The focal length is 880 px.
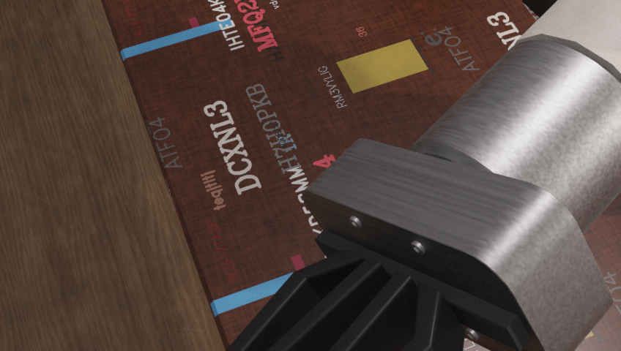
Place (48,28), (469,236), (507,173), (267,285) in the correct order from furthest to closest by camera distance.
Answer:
(48,28), (267,285), (507,173), (469,236)

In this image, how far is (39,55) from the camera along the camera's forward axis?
5.214ft

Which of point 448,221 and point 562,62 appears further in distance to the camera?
point 562,62

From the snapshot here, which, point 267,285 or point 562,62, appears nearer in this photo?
point 562,62

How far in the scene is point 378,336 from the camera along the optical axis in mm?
278

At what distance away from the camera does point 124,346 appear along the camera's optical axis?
4.149ft

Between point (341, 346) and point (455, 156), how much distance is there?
0.236 ft

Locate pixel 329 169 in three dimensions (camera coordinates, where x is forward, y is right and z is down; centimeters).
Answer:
(32.5, 0.7, -0.2)

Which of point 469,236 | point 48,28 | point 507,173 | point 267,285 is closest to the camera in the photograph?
point 469,236

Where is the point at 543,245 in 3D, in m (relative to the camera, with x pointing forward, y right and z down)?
(0.251, 0.067, 0.020)

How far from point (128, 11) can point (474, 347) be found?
313 mm

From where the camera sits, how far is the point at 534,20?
1.841ft

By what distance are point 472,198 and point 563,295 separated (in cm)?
3.9

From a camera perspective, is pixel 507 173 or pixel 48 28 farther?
pixel 48 28

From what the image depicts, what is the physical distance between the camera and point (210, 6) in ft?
1.89

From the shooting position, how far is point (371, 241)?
12.09 inches

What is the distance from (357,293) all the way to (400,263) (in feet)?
0.06

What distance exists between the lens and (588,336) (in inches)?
17.27

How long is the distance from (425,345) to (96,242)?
1.17 meters

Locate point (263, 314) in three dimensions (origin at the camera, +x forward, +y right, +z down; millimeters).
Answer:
(308, -16, 49)

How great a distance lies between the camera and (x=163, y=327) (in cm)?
128.0

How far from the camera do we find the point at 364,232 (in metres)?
0.31

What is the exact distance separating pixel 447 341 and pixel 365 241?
0.190 feet
